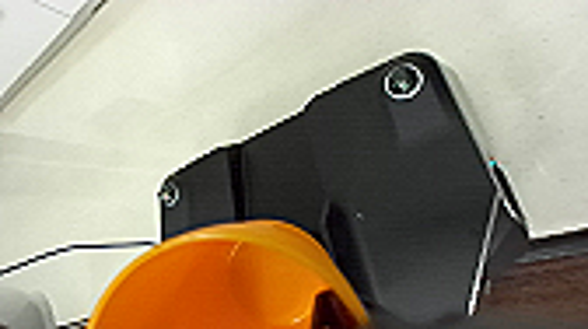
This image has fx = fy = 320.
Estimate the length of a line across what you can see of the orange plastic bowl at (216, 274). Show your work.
Physical size ≈ 9.1 cm
Opposite edges: (120, 274), (341, 274)
Apparent size = 341 - 120 = 221 px
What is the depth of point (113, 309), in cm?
13.2
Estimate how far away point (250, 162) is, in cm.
67.8
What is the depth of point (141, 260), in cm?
13.0
